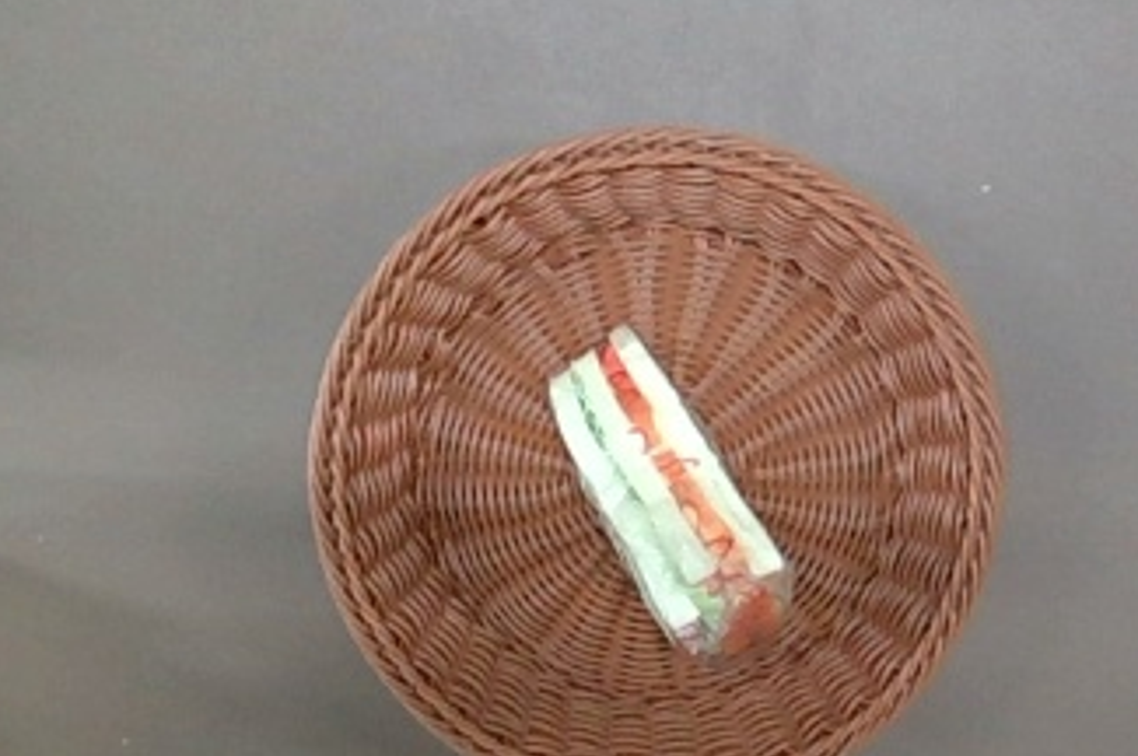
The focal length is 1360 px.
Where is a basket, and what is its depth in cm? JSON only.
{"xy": [439, 533], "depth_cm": 61.9}
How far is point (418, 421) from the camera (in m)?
0.609
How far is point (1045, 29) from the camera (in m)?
0.595
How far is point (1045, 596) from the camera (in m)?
0.640
